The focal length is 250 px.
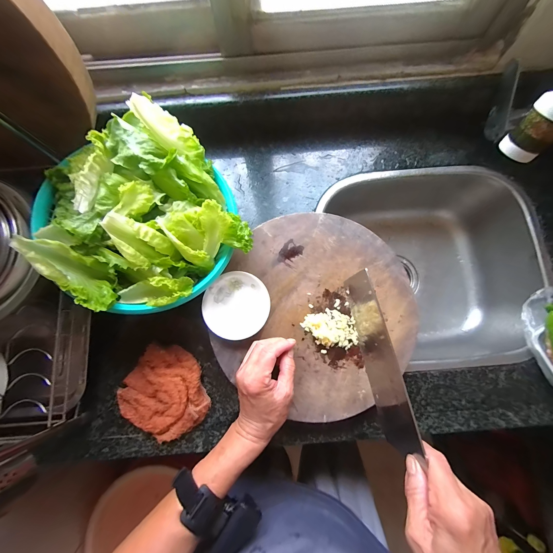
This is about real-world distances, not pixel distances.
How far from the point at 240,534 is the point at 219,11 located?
64.4cm

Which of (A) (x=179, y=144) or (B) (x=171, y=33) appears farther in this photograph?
(B) (x=171, y=33)

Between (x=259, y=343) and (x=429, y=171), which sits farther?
(x=429, y=171)

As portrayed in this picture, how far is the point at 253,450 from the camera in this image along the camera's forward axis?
1.008 feet

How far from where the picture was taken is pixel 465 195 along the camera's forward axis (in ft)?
1.688

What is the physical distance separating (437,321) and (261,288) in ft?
1.478

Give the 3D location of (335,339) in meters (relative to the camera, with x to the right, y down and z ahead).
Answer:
(0.086, 0.092, 0.373)

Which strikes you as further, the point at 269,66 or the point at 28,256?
the point at 269,66

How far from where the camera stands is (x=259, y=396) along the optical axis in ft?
0.982

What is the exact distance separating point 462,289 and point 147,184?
2.169ft

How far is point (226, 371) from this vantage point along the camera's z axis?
36.8 centimetres

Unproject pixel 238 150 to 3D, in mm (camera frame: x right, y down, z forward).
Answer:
(-73, -241, 487)

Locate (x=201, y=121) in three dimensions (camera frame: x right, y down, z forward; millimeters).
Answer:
(-131, -269, 444)

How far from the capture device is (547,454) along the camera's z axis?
704mm

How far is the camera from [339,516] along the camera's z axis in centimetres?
38.2

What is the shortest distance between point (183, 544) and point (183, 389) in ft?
0.555

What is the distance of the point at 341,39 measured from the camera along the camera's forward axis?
0.400m

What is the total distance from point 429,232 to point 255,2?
0.551m

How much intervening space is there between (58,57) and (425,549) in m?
0.570

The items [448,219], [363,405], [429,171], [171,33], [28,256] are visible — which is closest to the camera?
[28,256]

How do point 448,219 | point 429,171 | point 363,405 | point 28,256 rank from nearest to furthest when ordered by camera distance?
point 28,256
point 363,405
point 429,171
point 448,219

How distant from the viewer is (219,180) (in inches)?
14.58

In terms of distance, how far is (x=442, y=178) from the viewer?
49.1 cm
